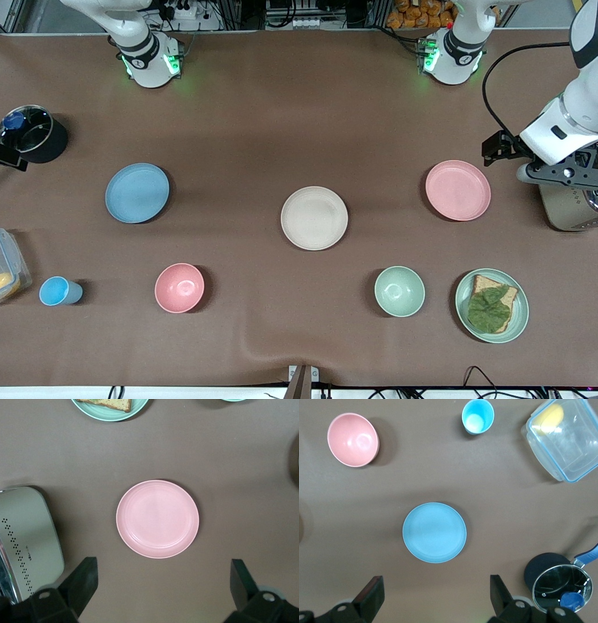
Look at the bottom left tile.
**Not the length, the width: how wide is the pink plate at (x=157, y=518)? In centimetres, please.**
19.9 cm

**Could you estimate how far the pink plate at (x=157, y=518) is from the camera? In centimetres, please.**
55.4 cm

